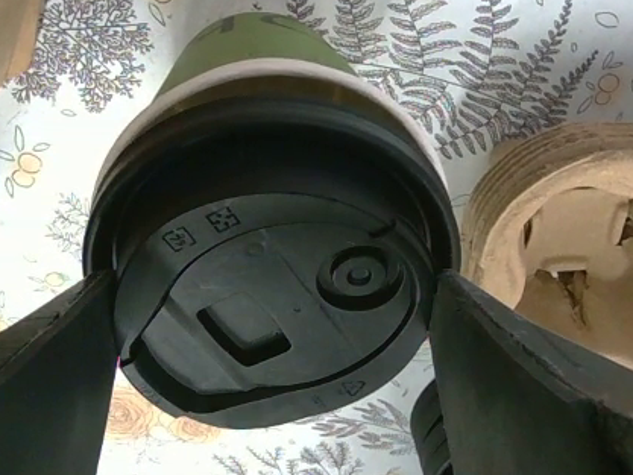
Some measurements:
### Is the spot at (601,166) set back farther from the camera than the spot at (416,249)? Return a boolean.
true

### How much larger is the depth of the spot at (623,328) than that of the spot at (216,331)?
That's about 5.1 inches.

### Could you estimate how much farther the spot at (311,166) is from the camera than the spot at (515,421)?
It's 1.5 inches farther away.

